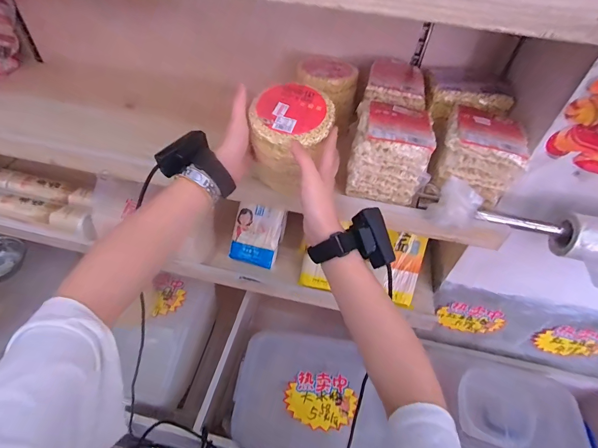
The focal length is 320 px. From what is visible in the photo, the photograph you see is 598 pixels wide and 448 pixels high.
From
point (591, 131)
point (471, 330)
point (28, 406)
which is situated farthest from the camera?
point (471, 330)

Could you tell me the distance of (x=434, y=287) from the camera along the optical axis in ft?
2.400

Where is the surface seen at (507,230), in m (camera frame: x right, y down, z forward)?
(0.307, 0.009, 0.473)

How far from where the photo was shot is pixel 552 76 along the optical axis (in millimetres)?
479

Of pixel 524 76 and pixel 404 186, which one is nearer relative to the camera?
pixel 404 186

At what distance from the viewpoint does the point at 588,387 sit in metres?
0.891

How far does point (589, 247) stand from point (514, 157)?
165mm

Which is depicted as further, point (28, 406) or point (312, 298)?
point (312, 298)

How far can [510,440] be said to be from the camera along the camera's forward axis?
690mm

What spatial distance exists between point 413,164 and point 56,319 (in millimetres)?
436

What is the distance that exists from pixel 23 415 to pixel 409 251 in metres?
0.622

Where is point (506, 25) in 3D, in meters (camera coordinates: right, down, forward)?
(0.193, -0.185, 0.299)

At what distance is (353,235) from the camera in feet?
1.194

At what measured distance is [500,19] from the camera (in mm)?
296

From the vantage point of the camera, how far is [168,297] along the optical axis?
0.773 metres

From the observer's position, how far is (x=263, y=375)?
2.430 feet

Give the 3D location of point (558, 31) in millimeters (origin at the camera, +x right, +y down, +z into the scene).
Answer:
(238, -177, 296)

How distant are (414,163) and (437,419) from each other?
307 millimetres

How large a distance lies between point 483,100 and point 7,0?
981mm

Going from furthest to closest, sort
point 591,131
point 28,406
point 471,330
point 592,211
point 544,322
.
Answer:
point 471,330
point 544,322
point 592,211
point 591,131
point 28,406

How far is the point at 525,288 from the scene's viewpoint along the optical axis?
0.674 meters

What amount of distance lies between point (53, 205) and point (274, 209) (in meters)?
0.522

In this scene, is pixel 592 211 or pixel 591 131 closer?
pixel 591 131
